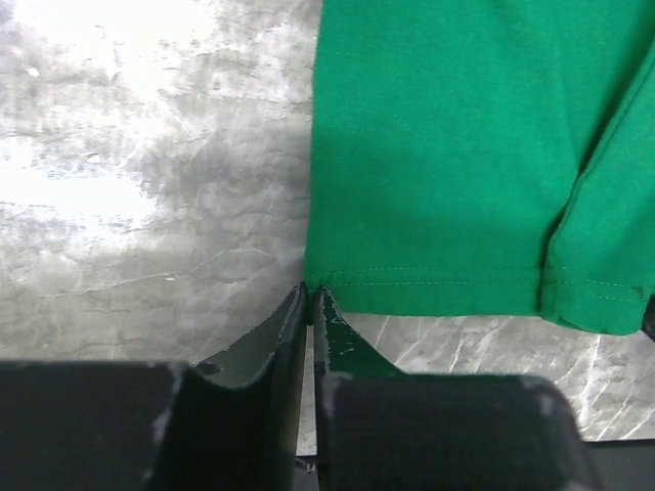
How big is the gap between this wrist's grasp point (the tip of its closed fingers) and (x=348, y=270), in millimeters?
17

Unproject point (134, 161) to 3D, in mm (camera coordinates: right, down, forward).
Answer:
(-59, -27, 123)

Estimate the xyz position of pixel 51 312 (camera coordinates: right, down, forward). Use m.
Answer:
(-0.091, 0.021, 0.131)

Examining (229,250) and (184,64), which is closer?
(184,64)

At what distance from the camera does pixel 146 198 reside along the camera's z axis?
12.8 cm

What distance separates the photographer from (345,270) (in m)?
0.152

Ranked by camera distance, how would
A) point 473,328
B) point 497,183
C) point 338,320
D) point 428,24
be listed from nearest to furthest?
point 338,320
point 428,24
point 497,183
point 473,328

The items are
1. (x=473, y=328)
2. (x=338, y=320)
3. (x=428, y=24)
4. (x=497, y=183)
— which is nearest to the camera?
(x=338, y=320)

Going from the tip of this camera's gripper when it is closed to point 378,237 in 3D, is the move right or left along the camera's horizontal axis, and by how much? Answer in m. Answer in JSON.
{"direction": "right", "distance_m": 0.025}

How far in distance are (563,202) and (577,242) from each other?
0.019 metres

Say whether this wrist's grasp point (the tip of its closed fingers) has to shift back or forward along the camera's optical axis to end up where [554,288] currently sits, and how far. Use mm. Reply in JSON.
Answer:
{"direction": "forward", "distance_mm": 23}

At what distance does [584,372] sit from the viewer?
0.694ft

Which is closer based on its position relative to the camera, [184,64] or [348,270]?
[184,64]

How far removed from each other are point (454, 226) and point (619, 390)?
0.162 metres

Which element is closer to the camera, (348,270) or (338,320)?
(338,320)

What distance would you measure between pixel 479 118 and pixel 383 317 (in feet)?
0.279

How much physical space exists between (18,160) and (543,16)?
176 millimetres

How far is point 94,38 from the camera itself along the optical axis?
111mm

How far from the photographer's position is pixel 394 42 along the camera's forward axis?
5.15 inches

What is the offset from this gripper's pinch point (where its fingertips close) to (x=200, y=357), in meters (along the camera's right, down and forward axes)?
(-0.041, 0.024, 0.001)

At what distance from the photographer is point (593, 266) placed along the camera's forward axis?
0.172 meters

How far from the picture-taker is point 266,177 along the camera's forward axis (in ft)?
0.445

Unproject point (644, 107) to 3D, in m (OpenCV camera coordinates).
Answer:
(0.127, -0.056, 0.159)

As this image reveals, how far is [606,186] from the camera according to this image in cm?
16.4

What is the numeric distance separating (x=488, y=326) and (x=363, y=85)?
121mm

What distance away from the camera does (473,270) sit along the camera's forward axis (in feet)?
0.541

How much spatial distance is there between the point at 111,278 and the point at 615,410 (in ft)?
0.890
